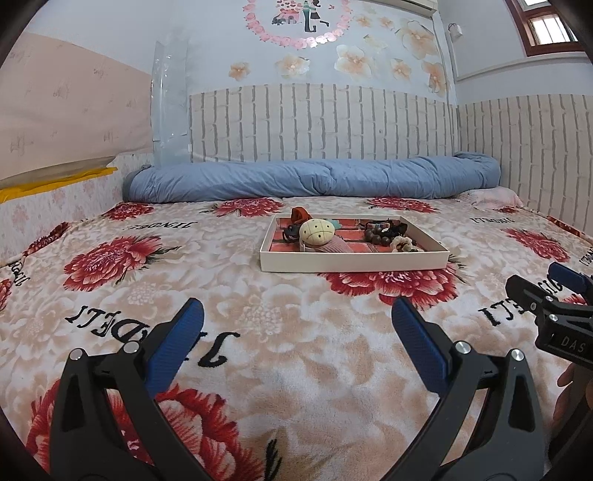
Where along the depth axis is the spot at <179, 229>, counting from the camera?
The spot at <179, 229> sits about 22.6 in away.
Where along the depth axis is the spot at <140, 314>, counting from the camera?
The spot at <140, 314> sits about 9.3 in away.
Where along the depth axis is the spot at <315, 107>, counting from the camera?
The spot at <315, 107> sits about 47.5 in away.
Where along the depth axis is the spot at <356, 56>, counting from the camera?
The spot at <356, 56> sits about 42.6 in away.
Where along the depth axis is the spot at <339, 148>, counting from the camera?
The spot at <339, 148> sits about 51.0 in away.
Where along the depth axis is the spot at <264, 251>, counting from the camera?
The spot at <264, 251> sits about 14.7 in away.
